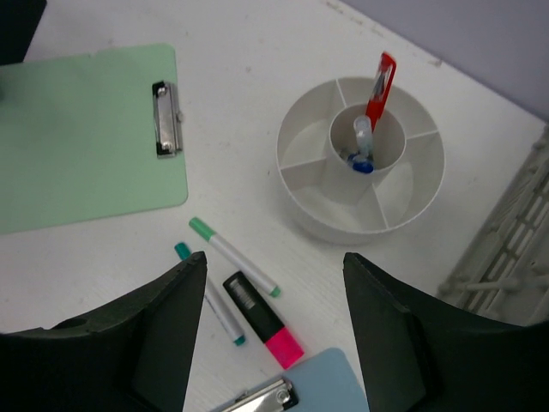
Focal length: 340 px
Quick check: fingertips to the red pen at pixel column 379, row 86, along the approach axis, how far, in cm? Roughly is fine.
16cm
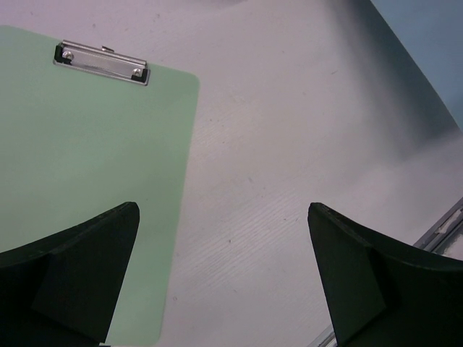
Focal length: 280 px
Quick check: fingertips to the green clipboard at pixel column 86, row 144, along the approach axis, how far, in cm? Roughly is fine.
14cm
